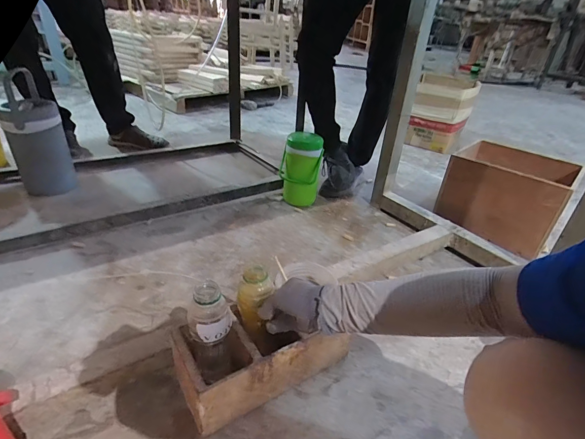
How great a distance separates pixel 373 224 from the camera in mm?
1112

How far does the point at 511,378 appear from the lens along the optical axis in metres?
0.27

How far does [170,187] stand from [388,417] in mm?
984

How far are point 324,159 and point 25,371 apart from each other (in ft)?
3.43

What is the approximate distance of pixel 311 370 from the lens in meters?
0.61

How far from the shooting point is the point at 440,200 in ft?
3.31

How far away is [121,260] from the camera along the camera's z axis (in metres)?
0.85

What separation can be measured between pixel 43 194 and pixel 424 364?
1.22m

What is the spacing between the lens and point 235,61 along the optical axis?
1.47m

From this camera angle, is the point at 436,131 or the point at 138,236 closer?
the point at 138,236

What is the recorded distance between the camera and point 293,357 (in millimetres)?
557

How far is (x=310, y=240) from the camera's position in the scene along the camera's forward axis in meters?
1.01

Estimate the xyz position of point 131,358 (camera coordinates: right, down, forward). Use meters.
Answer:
(-0.268, 0.232, 0.558)

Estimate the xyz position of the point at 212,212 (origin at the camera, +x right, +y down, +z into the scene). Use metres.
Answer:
(-0.259, -0.023, 1.096)

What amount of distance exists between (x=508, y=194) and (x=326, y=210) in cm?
53.7

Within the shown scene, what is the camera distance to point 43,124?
39.98 inches

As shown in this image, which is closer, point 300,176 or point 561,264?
point 561,264

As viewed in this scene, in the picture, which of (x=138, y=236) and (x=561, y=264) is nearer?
(x=561, y=264)

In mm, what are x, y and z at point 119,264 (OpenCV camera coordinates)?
(-433, 113, 840)

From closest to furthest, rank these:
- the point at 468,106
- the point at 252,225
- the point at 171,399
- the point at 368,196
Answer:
the point at 171,399 < the point at 252,225 < the point at 368,196 < the point at 468,106

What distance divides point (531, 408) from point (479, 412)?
1.50 inches

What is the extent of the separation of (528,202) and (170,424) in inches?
40.10

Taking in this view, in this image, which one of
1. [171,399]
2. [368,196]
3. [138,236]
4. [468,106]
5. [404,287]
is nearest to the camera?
[404,287]
